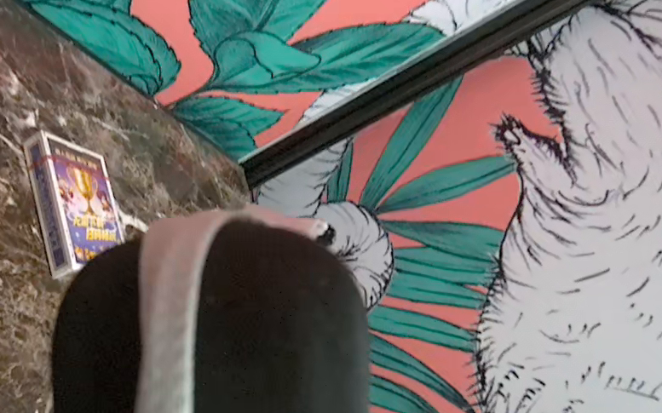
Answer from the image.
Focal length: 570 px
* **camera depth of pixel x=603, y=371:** 0.631m
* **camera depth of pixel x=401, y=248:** 0.736m
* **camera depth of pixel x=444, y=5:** 0.708m
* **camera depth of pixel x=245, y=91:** 0.687m
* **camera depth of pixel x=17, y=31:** 0.400m
